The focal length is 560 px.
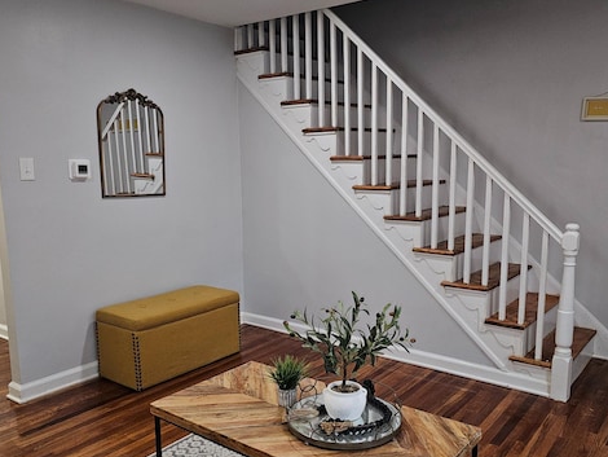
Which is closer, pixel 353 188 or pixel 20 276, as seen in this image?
pixel 20 276

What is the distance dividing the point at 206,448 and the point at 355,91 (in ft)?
10.4

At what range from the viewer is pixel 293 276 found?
14.2 ft

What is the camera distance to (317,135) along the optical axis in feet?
13.2

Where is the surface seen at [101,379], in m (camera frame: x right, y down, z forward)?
(-1.28, 0.96, 3.50)

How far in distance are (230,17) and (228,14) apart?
0.08 m

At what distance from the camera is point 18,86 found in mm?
3091

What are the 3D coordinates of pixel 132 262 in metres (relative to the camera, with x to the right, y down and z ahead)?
(-1.15, 0.23, 3.76)

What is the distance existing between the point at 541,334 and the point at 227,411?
82.0 inches

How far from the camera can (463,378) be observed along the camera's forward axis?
350 centimetres

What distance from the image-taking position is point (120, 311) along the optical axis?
136 inches

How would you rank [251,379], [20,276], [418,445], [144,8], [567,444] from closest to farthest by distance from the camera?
[418,445]
[251,379]
[567,444]
[20,276]
[144,8]

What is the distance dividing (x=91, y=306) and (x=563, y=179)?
10.7ft

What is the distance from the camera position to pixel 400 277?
378 centimetres

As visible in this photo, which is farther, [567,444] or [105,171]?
[105,171]

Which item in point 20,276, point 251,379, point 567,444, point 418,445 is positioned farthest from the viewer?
point 20,276

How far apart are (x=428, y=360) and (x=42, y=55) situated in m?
2.98

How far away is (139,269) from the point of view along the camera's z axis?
381cm

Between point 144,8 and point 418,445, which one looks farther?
point 144,8

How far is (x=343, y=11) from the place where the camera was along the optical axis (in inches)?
191

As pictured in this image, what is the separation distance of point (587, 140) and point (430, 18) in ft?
4.92

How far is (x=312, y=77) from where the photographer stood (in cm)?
438

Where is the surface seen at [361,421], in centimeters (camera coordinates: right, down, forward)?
(19, 63, 182)
